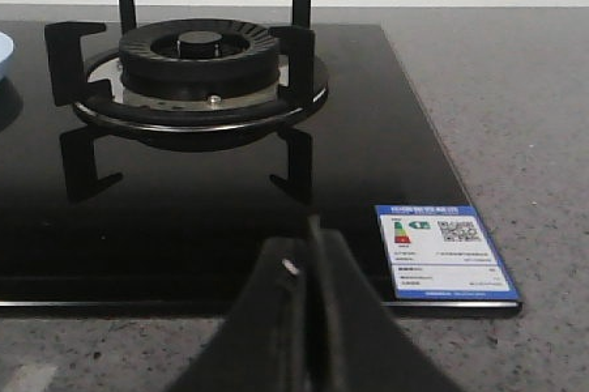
Q1. how much do we shift the wrist sideways to center the fingers on the blue energy label at column 447, row 251
(Unit: m)
A1. Right: 0.060m

Q2. In the direction the gripper is pointing, how far off is the blue energy label at column 447, row 251? (Unit: m)
A2. About 0.131m

